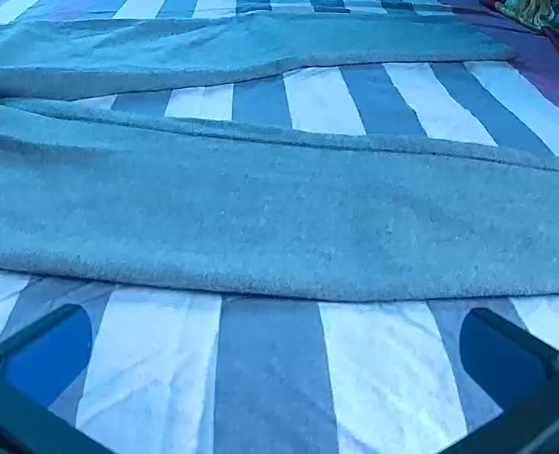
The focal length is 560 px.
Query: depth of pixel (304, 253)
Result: 310 millimetres
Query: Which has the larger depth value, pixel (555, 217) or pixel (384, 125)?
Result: pixel (384, 125)
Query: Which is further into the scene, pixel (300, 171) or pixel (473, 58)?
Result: pixel (473, 58)
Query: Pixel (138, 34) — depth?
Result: 591 millimetres
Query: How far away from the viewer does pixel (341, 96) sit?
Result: 492 millimetres
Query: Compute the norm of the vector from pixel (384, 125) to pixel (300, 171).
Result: 107 millimetres
